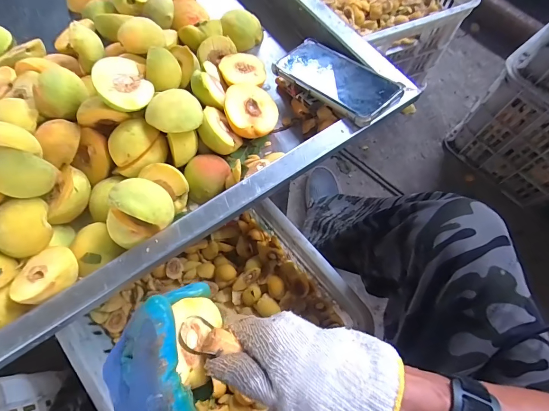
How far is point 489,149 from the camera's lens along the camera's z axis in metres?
0.801

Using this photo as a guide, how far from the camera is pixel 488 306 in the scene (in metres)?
0.306

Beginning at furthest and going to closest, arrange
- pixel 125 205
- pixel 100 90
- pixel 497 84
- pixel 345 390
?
pixel 497 84
pixel 100 90
pixel 125 205
pixel 345 390

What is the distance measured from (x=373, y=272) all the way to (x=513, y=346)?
0.553 feet

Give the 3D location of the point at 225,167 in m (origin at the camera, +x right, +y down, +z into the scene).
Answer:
(-0.059, -0.046, 0.396)

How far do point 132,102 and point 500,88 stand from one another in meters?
0.711

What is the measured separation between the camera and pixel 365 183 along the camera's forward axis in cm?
85.4

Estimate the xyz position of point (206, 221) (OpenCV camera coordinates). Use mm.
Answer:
(-69, 17, 335)

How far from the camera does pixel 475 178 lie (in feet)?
2.802

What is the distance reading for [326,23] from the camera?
0.439m

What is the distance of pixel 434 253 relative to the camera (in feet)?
1.078

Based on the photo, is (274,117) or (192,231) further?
(274,117)

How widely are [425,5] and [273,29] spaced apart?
17.36 inches

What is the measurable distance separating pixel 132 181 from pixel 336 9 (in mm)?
671

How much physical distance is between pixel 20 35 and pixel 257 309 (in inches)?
22.72

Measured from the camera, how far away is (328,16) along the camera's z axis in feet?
1.460

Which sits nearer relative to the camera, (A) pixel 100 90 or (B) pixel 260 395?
(B) pixel 260 395

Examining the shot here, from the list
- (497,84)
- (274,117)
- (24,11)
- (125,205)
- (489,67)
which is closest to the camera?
(125,205)

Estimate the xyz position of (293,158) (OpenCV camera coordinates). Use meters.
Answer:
(0.021, -0.052, 0.363)

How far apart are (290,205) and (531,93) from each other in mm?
536

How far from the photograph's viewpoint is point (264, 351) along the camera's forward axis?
0.247 meters

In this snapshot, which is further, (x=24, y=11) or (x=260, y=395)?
(x=24, y=11)

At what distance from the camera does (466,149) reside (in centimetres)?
85.2
